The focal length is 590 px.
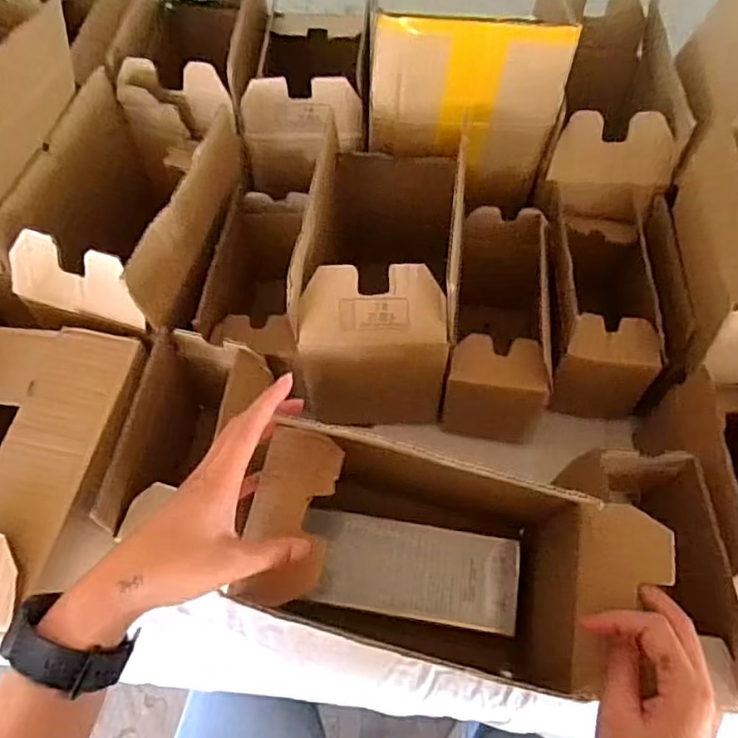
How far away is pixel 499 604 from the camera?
498 millimetres

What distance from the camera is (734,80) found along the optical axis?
53.1 cm

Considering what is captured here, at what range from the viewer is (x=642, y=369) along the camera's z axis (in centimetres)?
54.1

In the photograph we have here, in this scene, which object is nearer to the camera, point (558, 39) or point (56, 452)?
point (56, 452)

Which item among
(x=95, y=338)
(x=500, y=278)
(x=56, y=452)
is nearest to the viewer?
(x=56, y=452)

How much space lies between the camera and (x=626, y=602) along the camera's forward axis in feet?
1.24

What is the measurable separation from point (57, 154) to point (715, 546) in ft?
2.05

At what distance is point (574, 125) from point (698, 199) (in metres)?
0.15

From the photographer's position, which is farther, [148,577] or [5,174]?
[5,174]

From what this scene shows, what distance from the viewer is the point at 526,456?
0.61 meters

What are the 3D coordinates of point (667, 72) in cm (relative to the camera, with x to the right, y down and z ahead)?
(30.7, -30.4, 60.4)

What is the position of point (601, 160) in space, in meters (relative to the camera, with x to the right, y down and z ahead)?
(0.235, -0.211, 0.595)

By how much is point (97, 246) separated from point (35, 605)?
16.62 inches

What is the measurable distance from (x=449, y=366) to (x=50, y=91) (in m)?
0.42

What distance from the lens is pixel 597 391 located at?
0.57 meters

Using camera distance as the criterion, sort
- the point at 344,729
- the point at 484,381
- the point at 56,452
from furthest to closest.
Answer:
the point at 344,729, the point at 484,381, the point at 56,452

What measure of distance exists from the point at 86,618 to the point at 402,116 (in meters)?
0.49

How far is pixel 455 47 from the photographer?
521 mm

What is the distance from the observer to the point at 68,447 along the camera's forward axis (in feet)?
1.44

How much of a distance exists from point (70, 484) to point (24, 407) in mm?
77

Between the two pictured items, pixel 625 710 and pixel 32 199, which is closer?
pixel 625 710

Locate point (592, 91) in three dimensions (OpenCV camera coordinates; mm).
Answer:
(285, -352, 748)

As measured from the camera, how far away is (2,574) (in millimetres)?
388
